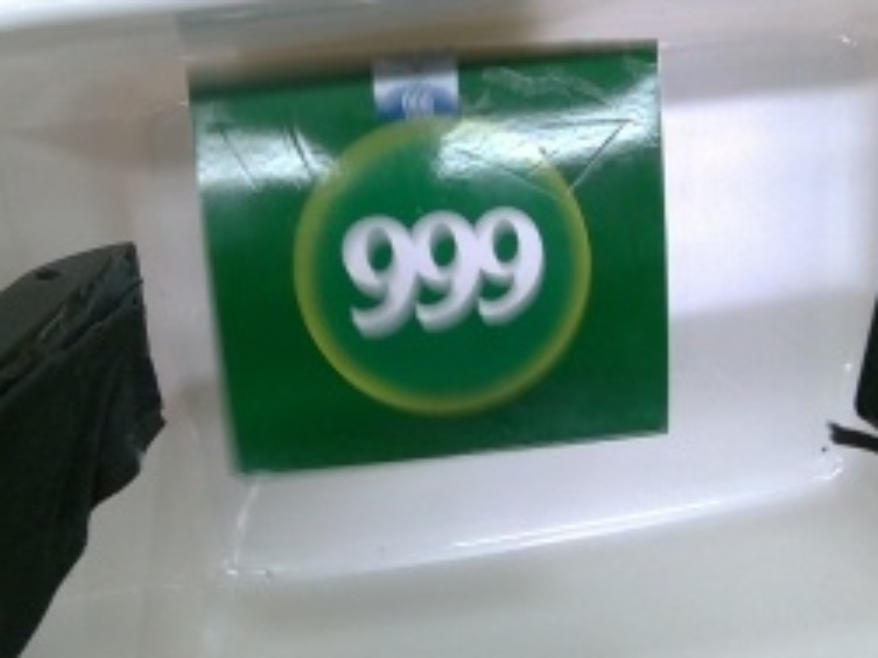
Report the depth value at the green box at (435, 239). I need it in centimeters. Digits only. 13.4
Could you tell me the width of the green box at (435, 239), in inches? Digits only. 3.2
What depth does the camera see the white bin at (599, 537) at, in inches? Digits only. 9.7
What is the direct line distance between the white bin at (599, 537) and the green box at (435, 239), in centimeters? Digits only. 15.6
